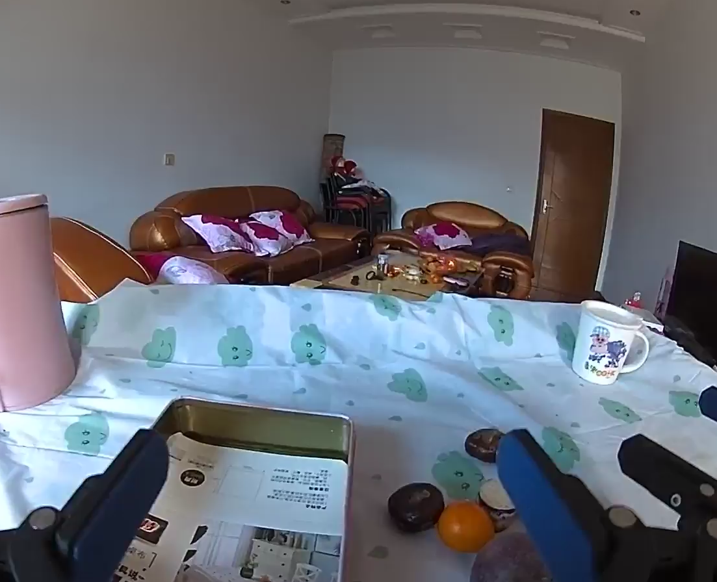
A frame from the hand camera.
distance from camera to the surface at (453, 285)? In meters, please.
2.195m
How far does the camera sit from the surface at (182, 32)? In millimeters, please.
2443mm
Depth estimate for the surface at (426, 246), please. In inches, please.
142.3in
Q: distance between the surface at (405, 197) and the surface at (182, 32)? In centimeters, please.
303.6cm
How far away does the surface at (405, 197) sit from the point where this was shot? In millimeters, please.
4588mm
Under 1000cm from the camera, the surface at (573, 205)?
yes
